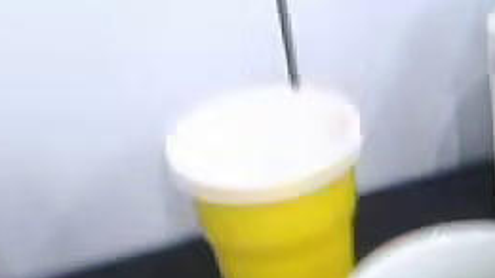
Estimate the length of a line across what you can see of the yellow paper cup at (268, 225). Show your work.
Actual size ≈ 5.6 cm
Edge pixels: (214, 250), (355, 187)
Apparent size = sqrt((355 - 214)^2 + (250 - 187)^2) = 154 px
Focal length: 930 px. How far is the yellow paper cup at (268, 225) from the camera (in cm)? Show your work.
Distance = focal length * actual size / apparent size = 930 * 5.6 / 154 = 33.8 cm
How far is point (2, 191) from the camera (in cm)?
41.2
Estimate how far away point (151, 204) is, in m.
0.435
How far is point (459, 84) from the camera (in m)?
0.456
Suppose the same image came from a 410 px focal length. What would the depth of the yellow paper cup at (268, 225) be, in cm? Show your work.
Distance = focal length * actual size / apparent size = 410 * 5.6 / 154 = 14.9 cm
